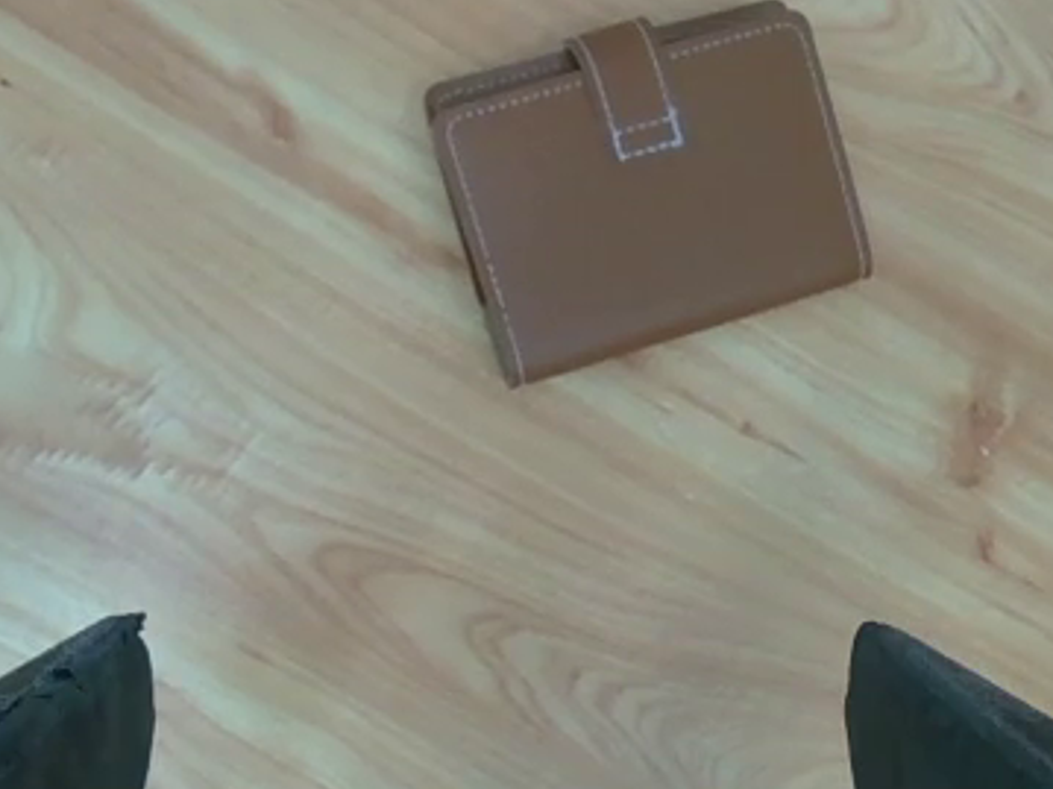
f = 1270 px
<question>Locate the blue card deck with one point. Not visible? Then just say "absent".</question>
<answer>absent</answer>
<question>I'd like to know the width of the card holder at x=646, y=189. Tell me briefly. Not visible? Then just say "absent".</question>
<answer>Around 105 millimetres, I'd say.</answer>
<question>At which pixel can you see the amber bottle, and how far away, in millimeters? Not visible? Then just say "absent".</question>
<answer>absent</answer>
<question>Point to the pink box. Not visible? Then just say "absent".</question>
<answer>absent</answer>
